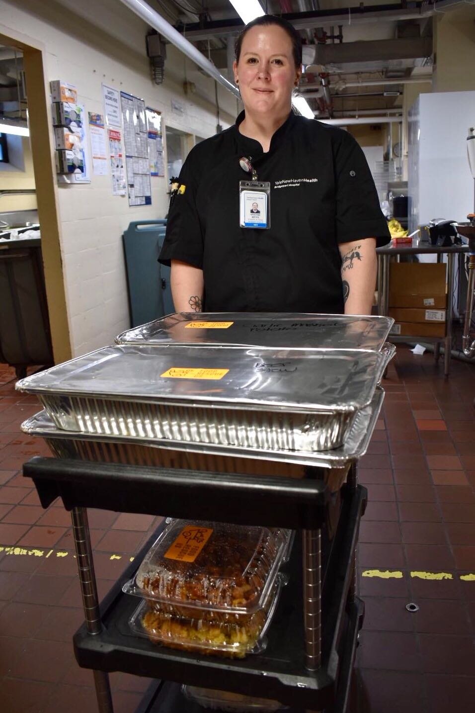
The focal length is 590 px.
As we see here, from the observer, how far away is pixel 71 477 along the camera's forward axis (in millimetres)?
858

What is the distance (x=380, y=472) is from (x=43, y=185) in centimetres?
284

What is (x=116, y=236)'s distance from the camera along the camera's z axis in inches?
197

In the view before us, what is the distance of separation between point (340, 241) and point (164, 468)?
0.87 meters

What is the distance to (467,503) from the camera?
7.89 feet

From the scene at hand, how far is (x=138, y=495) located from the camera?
88 cm

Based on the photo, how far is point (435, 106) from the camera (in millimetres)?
5887

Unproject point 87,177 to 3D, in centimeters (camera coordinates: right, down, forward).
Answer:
(-110, -131, 435)

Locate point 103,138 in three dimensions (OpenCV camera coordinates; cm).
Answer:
(-104, -169, 462)

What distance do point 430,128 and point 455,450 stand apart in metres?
4.16

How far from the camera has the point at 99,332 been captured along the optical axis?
15.4 feet

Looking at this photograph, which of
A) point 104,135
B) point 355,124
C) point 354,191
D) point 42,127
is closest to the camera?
point 354,191

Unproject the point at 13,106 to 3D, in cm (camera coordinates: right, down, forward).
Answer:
(-346, -386, 916)

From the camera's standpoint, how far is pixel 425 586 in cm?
190

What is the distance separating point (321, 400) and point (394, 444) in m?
2.44

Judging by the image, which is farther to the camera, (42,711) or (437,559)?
(437,559)

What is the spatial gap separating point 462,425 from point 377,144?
54.0 ft

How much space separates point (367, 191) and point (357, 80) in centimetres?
961

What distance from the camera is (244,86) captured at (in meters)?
1.38

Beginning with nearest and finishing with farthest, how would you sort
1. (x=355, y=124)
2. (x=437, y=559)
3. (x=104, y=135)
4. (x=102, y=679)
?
(x=102, y=679)
(x=437, y=559)
(x=104, y=135)
(x=355, y=124)

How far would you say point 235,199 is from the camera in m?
1.48

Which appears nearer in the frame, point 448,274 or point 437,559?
point 437,559

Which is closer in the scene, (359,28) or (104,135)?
(104,135)
